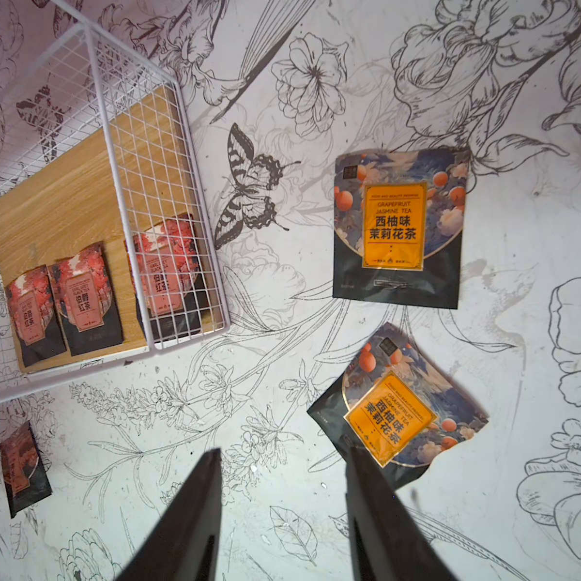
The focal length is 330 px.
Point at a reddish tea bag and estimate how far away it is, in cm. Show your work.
Pixel: (28, 293)
Opposite edges: (23, 273), (45, 358)
Apparent size = √((45 − 23)² + (358 − 273)²) = 88 px
Actual size ≈ 9.0 cm
Distance from the camera = focal length × actual size ÷ apparent size = 330 × 9.0 ÷ 88 = 33.8 cm
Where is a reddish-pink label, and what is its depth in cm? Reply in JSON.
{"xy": [83, 303], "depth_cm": 31.6}
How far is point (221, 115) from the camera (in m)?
0.26
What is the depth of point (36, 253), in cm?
35.1
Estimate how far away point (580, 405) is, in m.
0.18
